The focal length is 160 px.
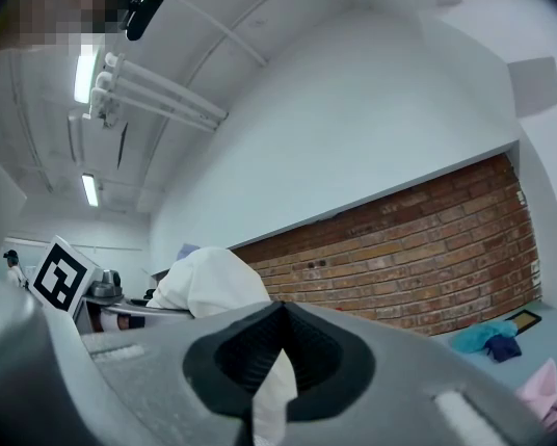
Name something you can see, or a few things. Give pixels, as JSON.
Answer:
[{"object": "white garment", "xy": [204, 279]}]

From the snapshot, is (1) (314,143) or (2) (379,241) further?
(1) (314,143)

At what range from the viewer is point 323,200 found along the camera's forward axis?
2.306 ft

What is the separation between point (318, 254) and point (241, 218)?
561 millimetres

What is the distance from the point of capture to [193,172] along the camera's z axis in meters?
1.781

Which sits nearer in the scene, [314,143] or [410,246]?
[410,246]

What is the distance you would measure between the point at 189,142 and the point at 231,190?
158.1cm

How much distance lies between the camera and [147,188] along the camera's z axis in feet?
8.856

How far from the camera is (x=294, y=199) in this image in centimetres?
80.6

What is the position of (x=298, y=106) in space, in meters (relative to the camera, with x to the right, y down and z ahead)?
(0.125, -0.730, 0.854)

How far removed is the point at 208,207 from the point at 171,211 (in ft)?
4.279

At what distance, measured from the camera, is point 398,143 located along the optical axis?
509 millimetres

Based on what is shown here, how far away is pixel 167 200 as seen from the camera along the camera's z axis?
8.170 feet

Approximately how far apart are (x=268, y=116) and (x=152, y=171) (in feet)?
8.419

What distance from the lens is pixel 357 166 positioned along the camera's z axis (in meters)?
0.614

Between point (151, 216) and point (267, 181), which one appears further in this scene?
point (151, 216)

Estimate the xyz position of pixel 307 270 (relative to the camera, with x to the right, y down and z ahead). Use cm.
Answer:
(16.1, 27.1, 86.0)

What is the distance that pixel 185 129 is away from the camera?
180.2 centimetres
